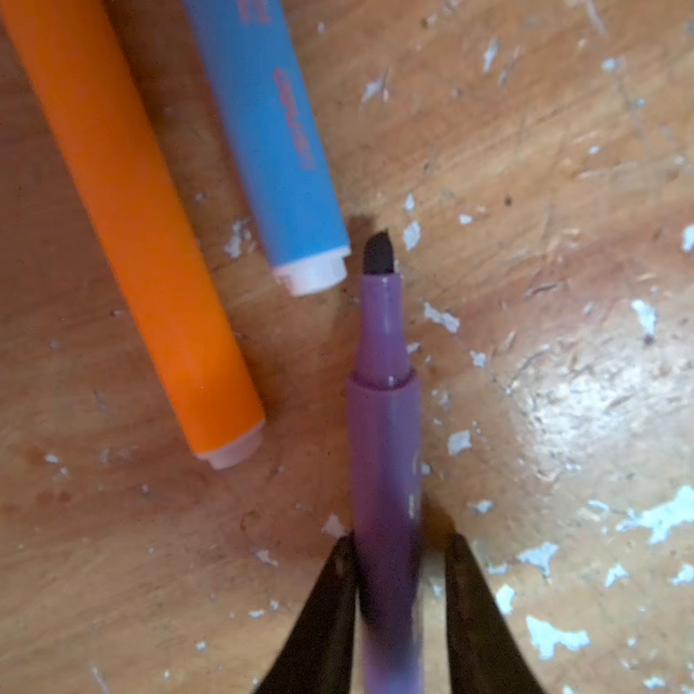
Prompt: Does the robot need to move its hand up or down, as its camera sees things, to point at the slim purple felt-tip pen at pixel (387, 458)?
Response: up

